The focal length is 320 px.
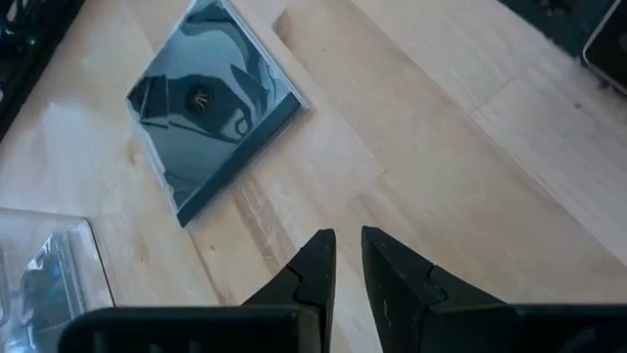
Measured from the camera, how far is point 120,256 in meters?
0.271

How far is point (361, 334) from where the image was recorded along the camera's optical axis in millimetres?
163

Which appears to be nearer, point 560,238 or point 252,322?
point 252,322

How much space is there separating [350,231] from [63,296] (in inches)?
11.71

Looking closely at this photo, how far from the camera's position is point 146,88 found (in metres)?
0.267

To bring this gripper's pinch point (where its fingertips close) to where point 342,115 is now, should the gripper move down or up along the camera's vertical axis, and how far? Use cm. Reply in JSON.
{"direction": "up", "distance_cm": 5.7}

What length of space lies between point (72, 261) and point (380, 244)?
339 millimetres

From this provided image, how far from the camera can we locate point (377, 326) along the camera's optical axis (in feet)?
0.293

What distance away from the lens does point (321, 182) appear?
7.29 inches

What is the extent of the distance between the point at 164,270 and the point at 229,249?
2.74 inches

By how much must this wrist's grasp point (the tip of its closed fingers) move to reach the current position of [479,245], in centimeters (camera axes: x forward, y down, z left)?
(3.3, 1.1, -6.4)

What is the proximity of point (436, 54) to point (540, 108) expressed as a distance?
5.5 cm

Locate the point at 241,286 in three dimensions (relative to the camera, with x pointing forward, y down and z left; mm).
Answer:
(204, 69, 48)

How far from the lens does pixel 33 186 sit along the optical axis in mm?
370

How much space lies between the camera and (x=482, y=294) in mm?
62

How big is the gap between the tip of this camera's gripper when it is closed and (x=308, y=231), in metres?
0.078

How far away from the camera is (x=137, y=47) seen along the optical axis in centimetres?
29.8

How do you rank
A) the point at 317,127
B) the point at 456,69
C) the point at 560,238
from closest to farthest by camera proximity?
the point at 560,238, the point at 456,69, the point at 317,127

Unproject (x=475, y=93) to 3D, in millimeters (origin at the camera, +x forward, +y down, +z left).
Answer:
(151, -41, -76)

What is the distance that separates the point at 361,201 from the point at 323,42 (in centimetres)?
10.2

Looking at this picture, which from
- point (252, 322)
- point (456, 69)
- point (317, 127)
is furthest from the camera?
point (317, 127)

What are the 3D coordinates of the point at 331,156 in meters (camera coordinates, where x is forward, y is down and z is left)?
(0.184, -0.014, -0.009)

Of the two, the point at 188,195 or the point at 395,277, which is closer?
the point at 395,277

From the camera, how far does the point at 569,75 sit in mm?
134

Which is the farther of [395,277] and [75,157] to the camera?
[75,157]

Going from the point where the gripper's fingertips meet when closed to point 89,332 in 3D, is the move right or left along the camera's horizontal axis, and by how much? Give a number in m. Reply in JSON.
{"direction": "left", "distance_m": 0.036}

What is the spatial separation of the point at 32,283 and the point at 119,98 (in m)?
0.206
